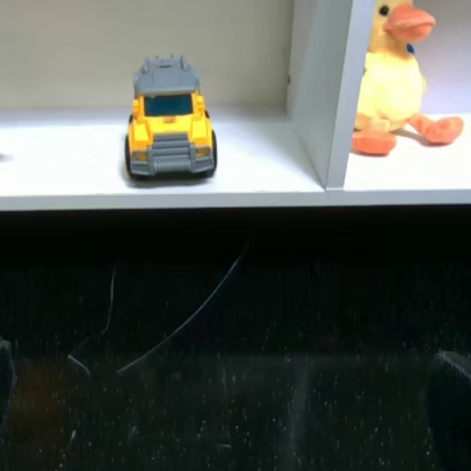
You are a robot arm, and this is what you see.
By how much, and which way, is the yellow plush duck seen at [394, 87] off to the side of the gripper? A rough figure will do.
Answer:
5 inches to the right
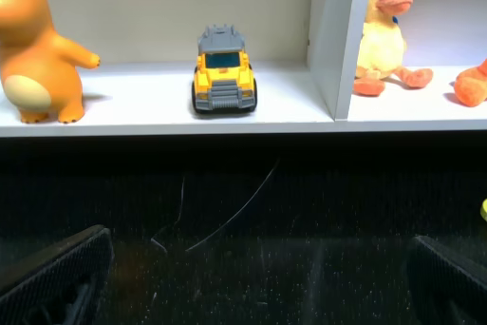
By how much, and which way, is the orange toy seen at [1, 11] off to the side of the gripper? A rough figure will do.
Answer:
8 inches to the left
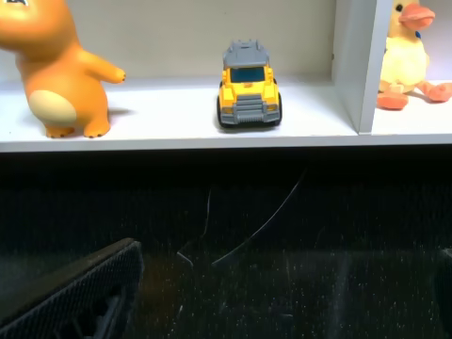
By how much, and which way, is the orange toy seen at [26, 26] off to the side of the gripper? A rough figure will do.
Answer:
8 inches to the left
